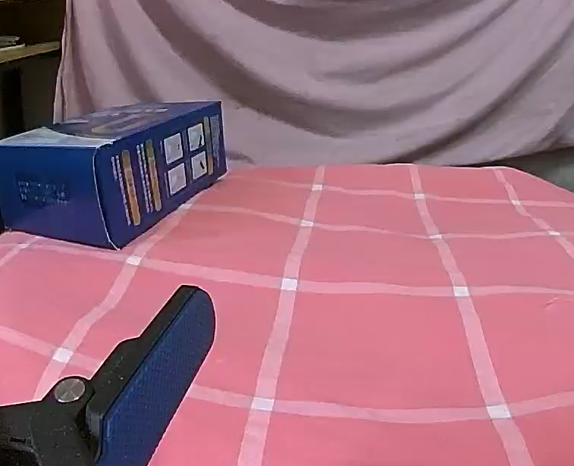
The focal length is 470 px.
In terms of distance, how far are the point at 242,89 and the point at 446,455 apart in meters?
1.119

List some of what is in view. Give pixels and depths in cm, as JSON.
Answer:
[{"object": "blue rectangular carton", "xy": [109, 169], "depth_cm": 30.2}]

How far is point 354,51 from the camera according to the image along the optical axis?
3.660 ft

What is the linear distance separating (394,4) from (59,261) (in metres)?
1.037

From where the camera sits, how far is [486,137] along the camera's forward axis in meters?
1.180

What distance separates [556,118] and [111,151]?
123.3 centimetres

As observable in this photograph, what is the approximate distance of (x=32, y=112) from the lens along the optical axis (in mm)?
1330

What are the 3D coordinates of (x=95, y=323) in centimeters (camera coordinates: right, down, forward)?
(-11.0, 5.3, 24.5)

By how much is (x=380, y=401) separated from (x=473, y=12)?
1.144 metres

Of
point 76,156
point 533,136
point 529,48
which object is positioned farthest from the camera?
point 533,136

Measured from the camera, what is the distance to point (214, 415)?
0.638 feet

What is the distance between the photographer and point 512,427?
0.569 feet

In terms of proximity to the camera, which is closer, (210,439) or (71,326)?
(210,439)

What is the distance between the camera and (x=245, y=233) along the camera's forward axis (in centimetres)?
35.4

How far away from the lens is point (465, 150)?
1.200 meters

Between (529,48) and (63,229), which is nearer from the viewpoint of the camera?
(63,229)

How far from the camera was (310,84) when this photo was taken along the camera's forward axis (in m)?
1.144

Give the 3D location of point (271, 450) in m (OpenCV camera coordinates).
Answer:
(-0.011, 0.089, 0.178)
